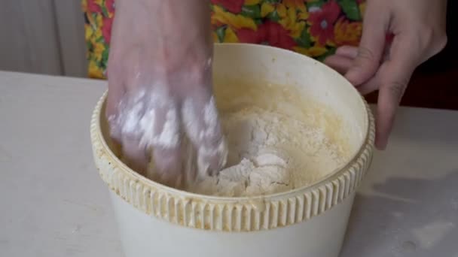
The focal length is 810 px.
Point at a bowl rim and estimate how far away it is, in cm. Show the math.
Pixel: (312, 188)
Endpoints: (97, 165), (370, 158)
Size in pixels = √((370 - 97)² + (165 - 158)²) = 273 px
Actual size ≈ 23.0 cm
Distance from the camera = focal length · actual size / size in pixels = 810 · 23.0 / 273 = 68.2 cm
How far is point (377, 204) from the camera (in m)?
0.837
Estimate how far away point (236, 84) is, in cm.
86.3
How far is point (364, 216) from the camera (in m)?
0.825
